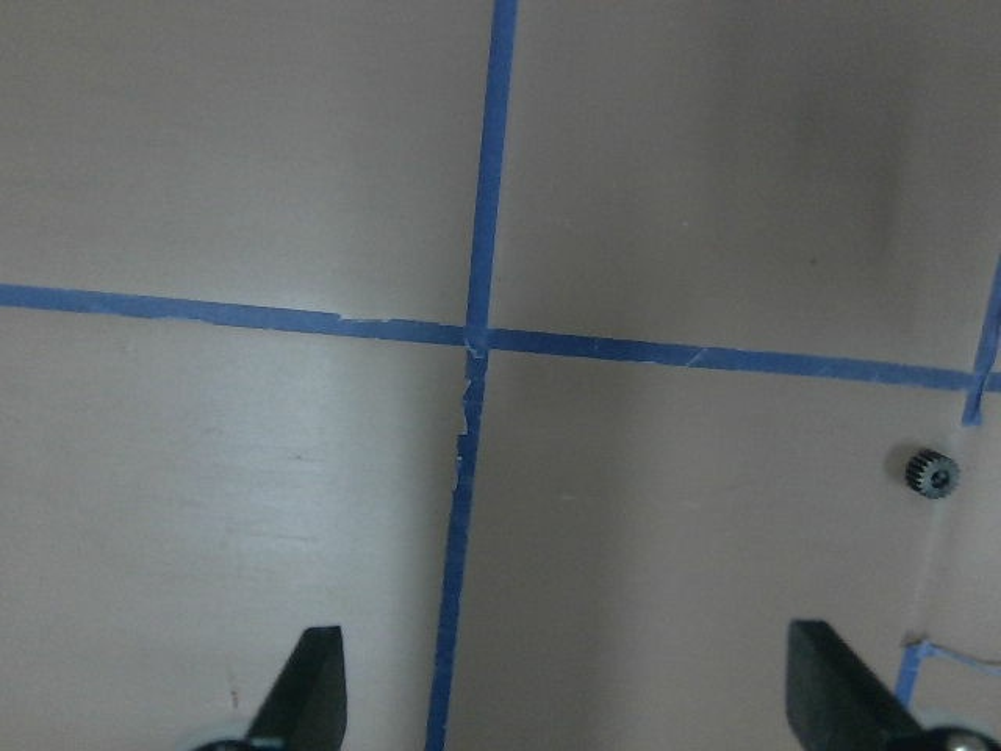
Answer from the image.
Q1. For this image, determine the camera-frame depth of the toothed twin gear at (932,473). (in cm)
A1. 34.9 cm

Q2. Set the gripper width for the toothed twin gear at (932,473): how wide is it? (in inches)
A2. 1.0 in

